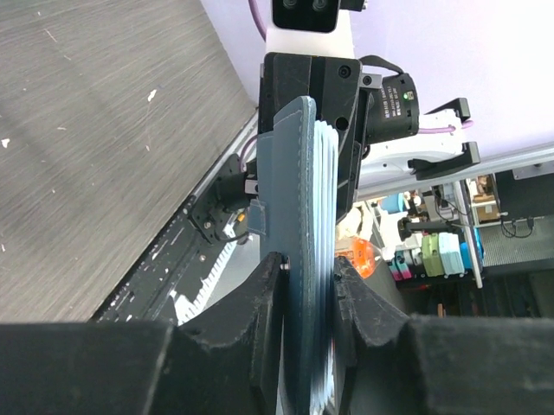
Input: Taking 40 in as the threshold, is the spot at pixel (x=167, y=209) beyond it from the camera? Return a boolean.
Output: False
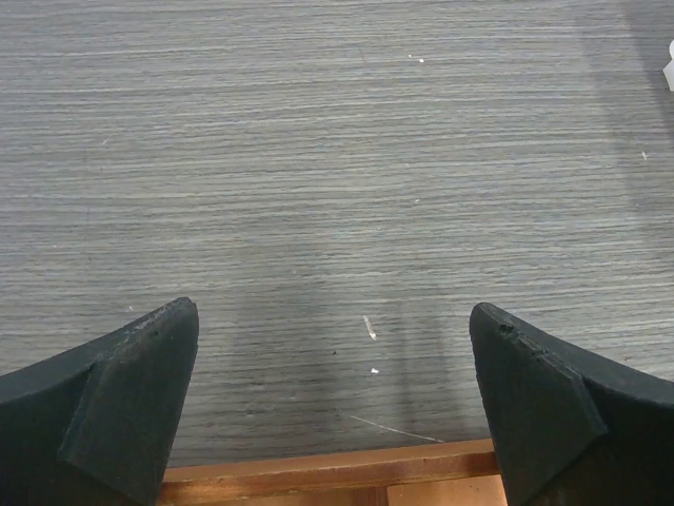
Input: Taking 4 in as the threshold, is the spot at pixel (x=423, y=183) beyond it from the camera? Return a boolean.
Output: True
